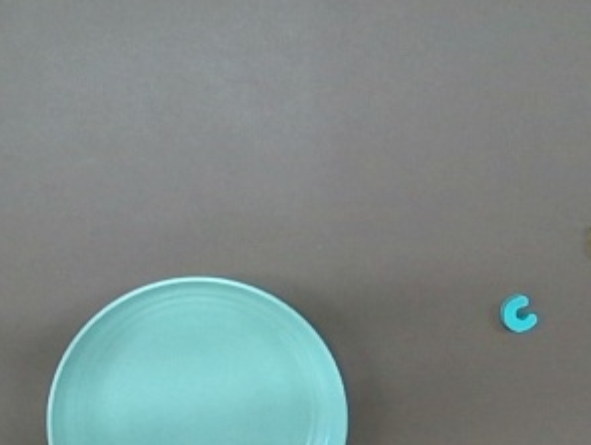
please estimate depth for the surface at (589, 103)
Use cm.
Somewhere near 54.6 centimetres.
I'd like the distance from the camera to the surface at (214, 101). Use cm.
51.7 centimetres, roughly.
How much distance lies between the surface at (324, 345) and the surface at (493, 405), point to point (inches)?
approx 5.4 inches
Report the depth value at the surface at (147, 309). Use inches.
20.1 inches, roughly.
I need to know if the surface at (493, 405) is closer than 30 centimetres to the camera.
no
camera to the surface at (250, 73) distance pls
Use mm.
519 millimetres or so.
